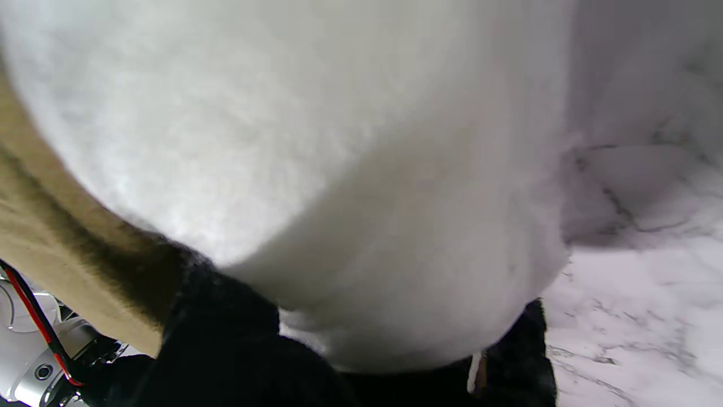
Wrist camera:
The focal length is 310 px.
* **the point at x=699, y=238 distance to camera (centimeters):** 10.7
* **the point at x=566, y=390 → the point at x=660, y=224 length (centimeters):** 21.3
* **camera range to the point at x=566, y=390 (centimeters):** 25.5
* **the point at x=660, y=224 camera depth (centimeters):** 11.0
